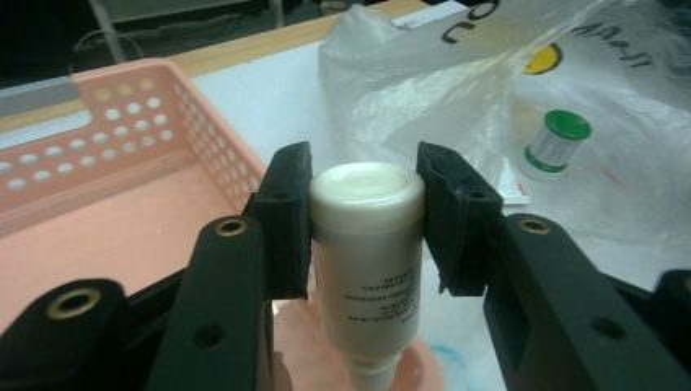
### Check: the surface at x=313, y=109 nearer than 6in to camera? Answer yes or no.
No

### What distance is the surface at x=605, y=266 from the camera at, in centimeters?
Depth: 27.3cm.

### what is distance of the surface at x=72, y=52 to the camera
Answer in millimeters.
It's 1417mm away.

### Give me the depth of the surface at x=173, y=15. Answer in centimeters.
Maybe 156.3cm.

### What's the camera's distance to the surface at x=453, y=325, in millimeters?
The camera is 234mm from the surface at x=453, y=325.

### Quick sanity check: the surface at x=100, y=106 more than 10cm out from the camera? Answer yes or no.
Yes

